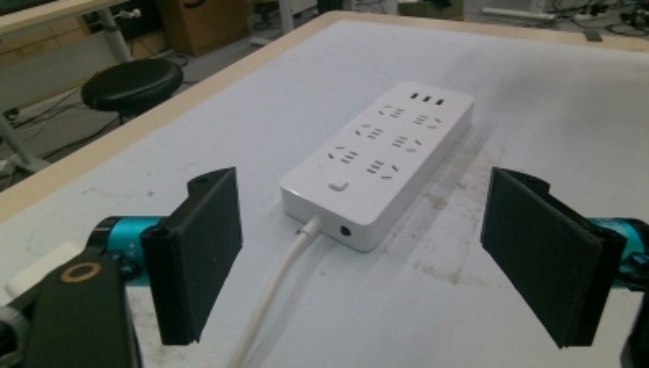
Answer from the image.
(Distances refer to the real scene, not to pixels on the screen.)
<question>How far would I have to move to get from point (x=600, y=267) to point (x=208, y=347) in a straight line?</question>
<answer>21.2cm</answer>
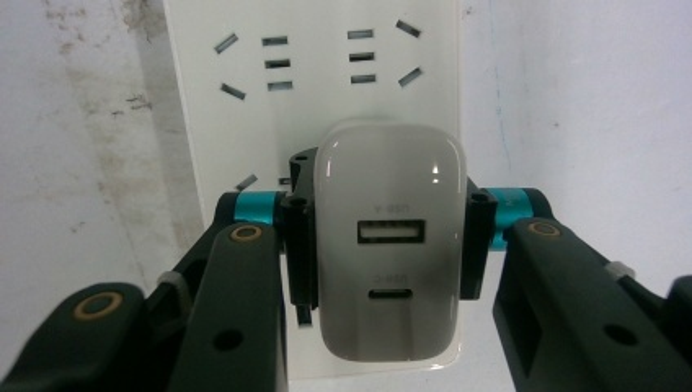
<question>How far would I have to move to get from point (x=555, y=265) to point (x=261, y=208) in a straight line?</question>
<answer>6.5cm</answer>
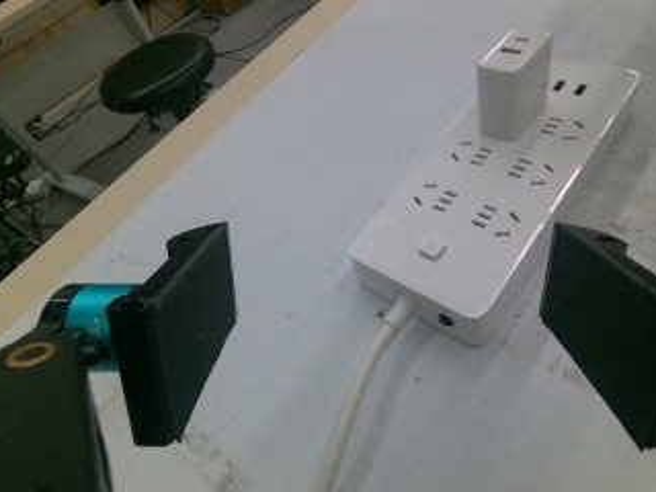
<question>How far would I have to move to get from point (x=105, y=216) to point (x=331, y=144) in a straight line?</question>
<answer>21.4cm</answer>
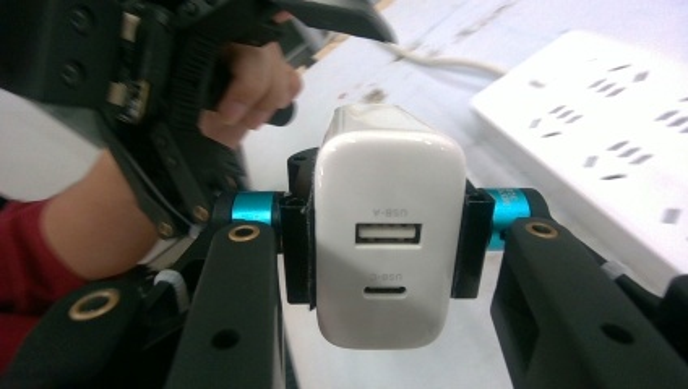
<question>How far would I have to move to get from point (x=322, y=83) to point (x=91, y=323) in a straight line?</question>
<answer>44.5cm</answer>
